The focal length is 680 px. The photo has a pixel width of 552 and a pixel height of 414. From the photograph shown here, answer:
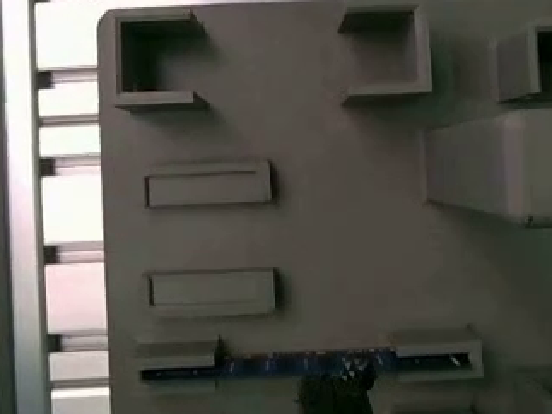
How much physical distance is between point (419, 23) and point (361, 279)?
11.5 cm

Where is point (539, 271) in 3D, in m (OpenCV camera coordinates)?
(0.118, 0.029, 0.305)

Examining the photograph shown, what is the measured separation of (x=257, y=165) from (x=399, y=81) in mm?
74

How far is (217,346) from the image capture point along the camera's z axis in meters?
0.300

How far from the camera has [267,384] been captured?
1.008 ft

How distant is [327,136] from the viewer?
30.0cm

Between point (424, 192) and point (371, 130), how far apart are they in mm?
36

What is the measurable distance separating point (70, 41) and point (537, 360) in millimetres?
255

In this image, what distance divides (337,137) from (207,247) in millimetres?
75

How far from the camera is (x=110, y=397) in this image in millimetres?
310

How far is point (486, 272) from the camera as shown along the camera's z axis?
30.5 cm

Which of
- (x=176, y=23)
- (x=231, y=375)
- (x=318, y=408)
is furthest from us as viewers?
(x=231, y=375)

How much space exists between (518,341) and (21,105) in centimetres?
24.9

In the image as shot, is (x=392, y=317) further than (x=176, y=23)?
Yes

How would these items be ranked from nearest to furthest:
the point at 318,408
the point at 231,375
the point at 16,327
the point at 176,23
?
1. the point at 318,408
2. the point at 176,23
3. the point at 231,375
4. the point at 16,327

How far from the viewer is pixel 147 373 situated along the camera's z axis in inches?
11.36

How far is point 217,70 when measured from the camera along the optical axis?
30.0 centimetres

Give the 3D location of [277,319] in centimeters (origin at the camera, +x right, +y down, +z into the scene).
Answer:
(0.1, 4.9, 30.6)

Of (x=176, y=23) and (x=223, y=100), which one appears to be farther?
(x=223, y=100)

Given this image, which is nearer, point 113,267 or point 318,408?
point 318,408

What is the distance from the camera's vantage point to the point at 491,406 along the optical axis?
0.309 m

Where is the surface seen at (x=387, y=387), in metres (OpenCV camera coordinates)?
(0.049, 0.079, 0.308)

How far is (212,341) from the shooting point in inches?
11.94
